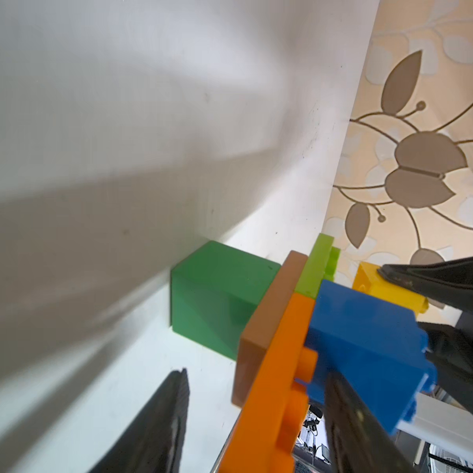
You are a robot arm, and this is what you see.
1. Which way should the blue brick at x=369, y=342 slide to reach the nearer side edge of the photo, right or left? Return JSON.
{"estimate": "right"}
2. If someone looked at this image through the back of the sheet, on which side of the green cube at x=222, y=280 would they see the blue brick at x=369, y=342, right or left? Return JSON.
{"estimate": "left"}
